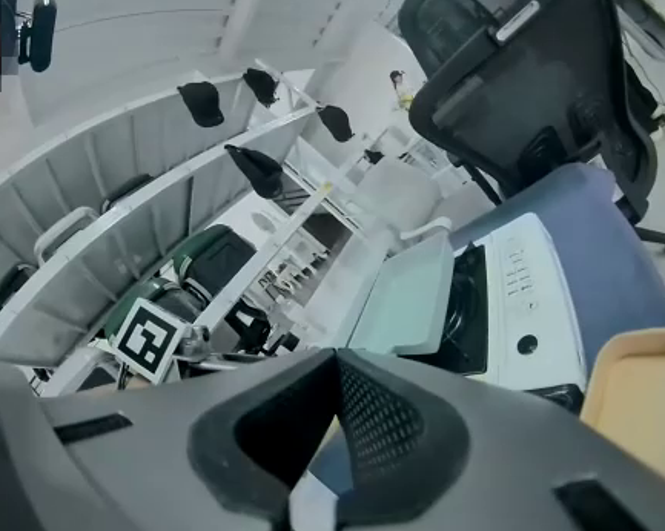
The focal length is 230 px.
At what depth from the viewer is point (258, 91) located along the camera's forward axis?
3.419 ft

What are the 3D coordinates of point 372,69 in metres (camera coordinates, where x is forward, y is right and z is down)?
(3.582, 0.769, -3.817)

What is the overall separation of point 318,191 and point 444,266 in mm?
828

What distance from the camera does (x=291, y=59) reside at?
8.413 feet

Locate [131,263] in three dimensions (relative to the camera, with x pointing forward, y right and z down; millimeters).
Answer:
(838, -874, 12)

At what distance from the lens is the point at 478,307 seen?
11.01 inches

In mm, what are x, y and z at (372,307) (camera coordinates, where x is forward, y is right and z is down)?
(424, 73, 78)

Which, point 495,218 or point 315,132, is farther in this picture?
point 315,132

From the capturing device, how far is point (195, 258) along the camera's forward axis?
77.2 centimetres

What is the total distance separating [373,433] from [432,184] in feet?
4.72

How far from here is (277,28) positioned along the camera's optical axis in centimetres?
192.9

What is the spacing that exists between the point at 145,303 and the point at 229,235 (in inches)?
29.77

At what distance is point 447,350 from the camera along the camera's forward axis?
28.2 centimetres

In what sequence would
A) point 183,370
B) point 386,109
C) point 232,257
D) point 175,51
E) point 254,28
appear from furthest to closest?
point 386,109
point 254,28
point 175,51
point 232,257
point 183,370

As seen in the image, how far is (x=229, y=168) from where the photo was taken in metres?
1.05

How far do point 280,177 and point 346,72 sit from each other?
4526mm

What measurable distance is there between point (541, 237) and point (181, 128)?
5.200 feet

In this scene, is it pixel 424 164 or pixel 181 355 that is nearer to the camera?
pixel 181 355

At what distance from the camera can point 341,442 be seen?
417 mm

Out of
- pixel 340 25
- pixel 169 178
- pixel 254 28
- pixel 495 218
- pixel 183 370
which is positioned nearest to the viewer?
pixel 183 370

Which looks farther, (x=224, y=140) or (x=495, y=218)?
(x=224, y=140)

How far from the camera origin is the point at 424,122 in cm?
38.7

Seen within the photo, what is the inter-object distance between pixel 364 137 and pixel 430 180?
3.73 metres
